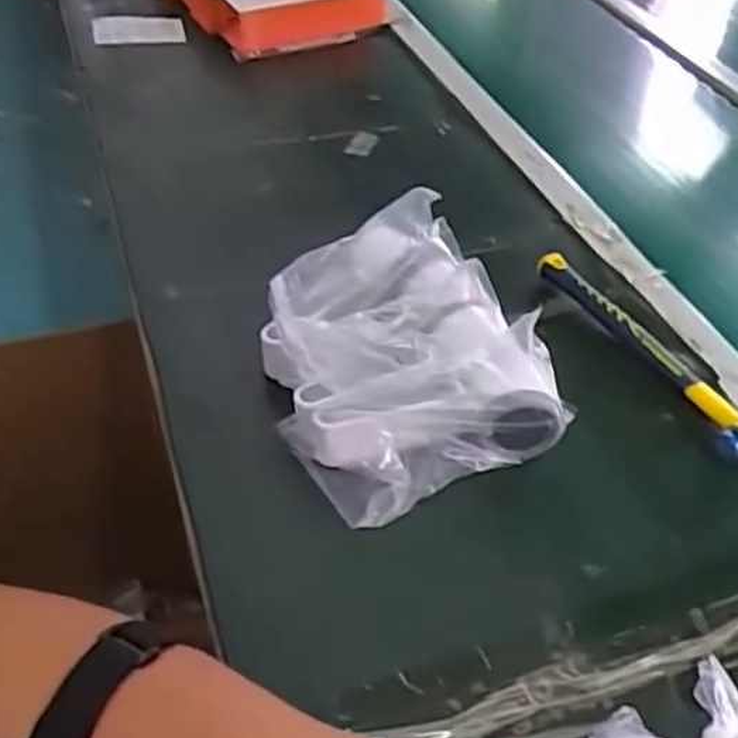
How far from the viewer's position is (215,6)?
3.531 feet

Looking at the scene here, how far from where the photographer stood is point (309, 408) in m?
0.575

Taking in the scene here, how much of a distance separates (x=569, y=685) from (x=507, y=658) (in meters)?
0.037

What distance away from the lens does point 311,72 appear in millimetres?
1071

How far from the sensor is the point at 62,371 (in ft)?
3.090

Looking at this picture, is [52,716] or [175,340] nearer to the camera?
[52,716]

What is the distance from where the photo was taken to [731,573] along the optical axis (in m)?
0.529

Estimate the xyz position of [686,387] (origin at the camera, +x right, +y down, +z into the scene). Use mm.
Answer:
(234, 14, 626)

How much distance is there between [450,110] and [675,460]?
555 millimetres

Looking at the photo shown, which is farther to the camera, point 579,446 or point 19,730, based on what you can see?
point 579,446

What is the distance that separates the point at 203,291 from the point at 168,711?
42.5 centimetres

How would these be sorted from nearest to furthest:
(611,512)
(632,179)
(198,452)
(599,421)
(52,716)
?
(52,716) → (611,512) → (599,421) → (198,452) → (632,179)

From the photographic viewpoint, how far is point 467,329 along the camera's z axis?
600mm

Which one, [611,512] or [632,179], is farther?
[632,179]

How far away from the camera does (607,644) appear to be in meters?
0.495

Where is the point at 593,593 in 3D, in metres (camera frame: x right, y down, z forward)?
(0.138, 0.137, 0.524)

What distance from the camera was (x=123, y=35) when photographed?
3.632 feet

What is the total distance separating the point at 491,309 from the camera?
0.637 meters

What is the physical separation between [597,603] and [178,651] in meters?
0.261

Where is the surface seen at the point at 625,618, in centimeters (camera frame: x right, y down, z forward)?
(15.3, 14.8, 50.8)

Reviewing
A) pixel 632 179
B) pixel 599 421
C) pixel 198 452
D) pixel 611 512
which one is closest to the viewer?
pixel 611 512

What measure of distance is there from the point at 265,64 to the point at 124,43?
191 millimetres

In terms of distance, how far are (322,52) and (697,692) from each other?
0.893 m
